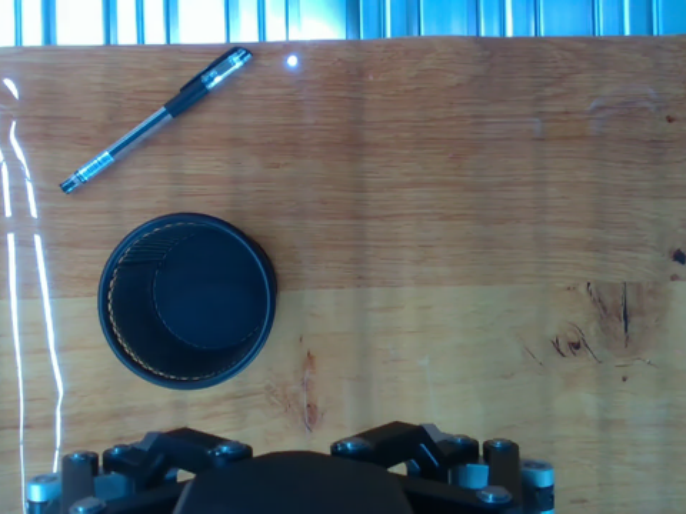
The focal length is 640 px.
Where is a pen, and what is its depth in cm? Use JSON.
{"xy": [233, 59], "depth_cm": 41.4}
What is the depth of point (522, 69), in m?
0.42
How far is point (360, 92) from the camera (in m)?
0.42
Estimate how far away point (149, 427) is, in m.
0.42
